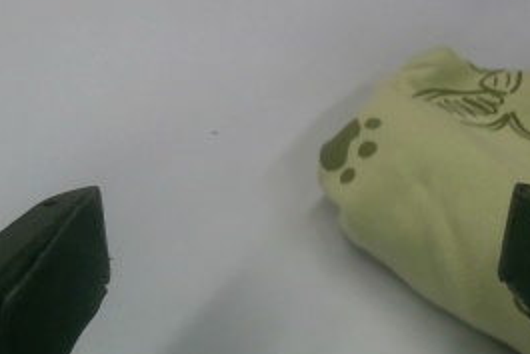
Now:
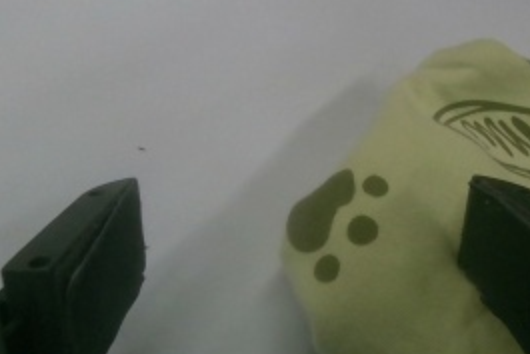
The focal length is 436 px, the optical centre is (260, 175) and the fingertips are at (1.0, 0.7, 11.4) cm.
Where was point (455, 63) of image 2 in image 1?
[421, 63]
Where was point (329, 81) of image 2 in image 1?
[338, 83]
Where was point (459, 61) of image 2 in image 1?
[424, 62]
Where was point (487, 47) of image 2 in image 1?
[441, 52]
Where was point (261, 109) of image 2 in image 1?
[291, 104]
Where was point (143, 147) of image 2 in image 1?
[216, 131]
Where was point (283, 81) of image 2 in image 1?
[304, 86]
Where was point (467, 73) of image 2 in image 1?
[429, 70]
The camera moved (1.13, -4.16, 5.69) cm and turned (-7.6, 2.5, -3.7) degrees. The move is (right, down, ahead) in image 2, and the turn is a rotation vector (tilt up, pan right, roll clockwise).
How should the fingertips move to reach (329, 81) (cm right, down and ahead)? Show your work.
Match in image 1: (338, 83)
Lens distortion: small
Without the rotation = (338, 83) rotated by (7.6, -2.5, 3.7) degrees = (329, 26)
Disparity in y = 26 - 81 = -55 px
Pixels from centre = 26 - 175 = -149 px
Depth = (focal length * move down - pixels from centre * move ahead) / disparity = (436 * (-4.16) - (-149) * 5.69) / (-55) = (-1813.76 - (-847.81)) / (-55) = -965.95 / (-55) = 17.6 cm
Right of the camera = (x - centre x) * depth / focal length = (329 - 260) * 17.6 / 436 = 2.8 cm
Down from the camera = (y - centre y) * depth / focal length = (81 - 175) * 17.6 / 436 = -3.8 cm
Offset = (right, down, depth) - fingertips = (2.8, -3.8, 17.6) - (1.0, 0.7, 11.4) = (1.8, -4.5, 6.2) cm
If I closed now, would that point be between the fingertips? no
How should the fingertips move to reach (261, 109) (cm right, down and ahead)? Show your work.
Match in image 1: (291, 104)
Lens distortion: small
Without the rotation = (291, 104) rotated by (7.6, -2.5, 3.7) degrees = (279, 45)
Disparity in y = 45 - 109 = -64 px
Pixels from centre = 45 - 175 = -130 px
Depth = (focal length * move down - pixels from centre * move ahead) / disparity = (436 * (-4.16) - (-130) * 5.69) / (-64) = (-1813.76 - (-739.7)) / (-64) = -1074.06 / (-64) = 16.8 cm
Right of the camera = (x - centre x) * depth / focal length = (261 - 260) * 16.8 / 436 = 0.0 cm
Down from the camera = (y - centre y) * depth / focal length = (109 - 175) * 16.8 / 436 = -2.5 cm
Offset = (right, down, depth) - fingertips = (0.0, -2.5, 16.8) - (1.0, 0.7, 11.4) = (-1.0, -3.2, 5.4) cm
If I closed now, would that point be between the fingertips? no
